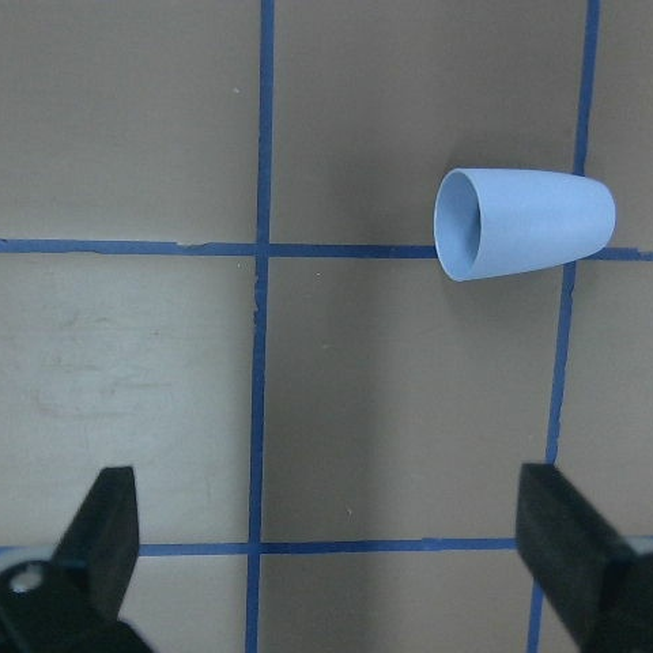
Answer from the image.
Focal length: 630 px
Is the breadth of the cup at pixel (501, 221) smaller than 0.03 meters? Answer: Nope.
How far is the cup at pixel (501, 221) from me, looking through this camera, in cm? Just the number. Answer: 41.6
